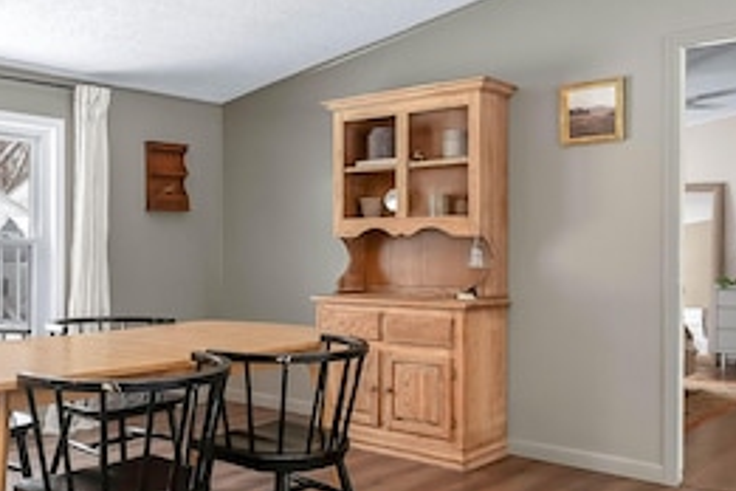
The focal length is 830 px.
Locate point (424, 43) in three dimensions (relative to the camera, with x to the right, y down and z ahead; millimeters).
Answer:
(310, -1167, 4955)

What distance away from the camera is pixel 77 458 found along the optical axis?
4052mm

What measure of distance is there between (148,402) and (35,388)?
0.97 ft

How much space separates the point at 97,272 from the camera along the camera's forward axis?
494 centimetres

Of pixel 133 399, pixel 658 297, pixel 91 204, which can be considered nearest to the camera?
pixel 133 399

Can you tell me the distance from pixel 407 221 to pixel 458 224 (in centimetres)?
31

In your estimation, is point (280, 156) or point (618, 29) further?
point (280, 156)

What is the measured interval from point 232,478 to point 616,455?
1.90 meters

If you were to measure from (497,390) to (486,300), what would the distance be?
0.52 m

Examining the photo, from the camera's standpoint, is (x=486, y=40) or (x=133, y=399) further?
(x=486, y=40)

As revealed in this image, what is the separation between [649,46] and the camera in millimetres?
4171

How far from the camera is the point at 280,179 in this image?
5.59m

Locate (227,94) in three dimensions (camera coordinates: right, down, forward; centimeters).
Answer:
(-98, -103, 570)

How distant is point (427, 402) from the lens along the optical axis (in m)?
4.32

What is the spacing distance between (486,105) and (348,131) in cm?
89

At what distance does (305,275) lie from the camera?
5433mm

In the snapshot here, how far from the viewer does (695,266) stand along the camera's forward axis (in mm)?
8521

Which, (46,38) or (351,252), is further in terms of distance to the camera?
(351,252)

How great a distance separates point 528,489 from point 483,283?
114cm

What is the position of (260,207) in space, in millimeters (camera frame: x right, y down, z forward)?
(-753, -255, 5702)

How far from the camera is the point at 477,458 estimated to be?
14.1ft

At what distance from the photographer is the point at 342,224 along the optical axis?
487 centimetres

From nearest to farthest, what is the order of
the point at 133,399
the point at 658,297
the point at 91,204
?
the point at 133,399 → the point at 658,297 → the point at 91,204
